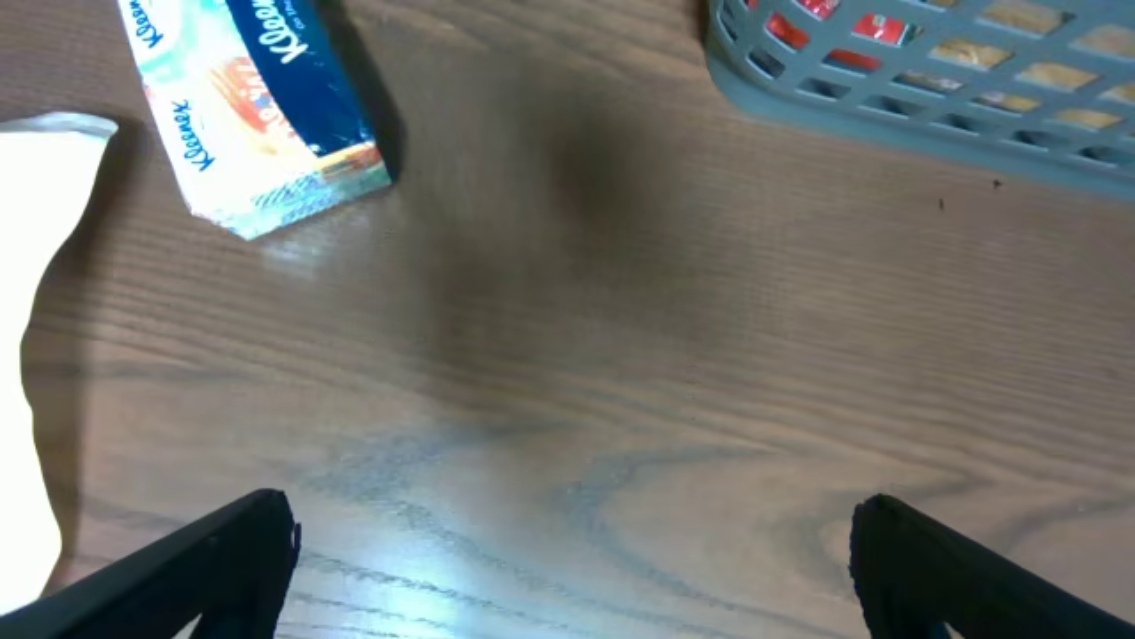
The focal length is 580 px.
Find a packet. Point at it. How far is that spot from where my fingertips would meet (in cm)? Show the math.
Where the fingertips would meet: pixel (565, 524), depth ≈ 9.5 cm
Packet: pixel (270, 142), depth ≈ 22.1 cm
Forward = object depth − fingertip depth = 22.1 − 9.5 = 12.6 cm
Right of the fingertips ≈ -11.5 cm
Down from the fingertips ≈ -10.2 cm
Total distance = √(forward² + right² + down²) = √(12.6² + (-11.5)² + (-10.2)²) = 19.9 cm
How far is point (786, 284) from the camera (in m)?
0.296
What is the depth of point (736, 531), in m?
0.272
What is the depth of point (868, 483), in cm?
28.4
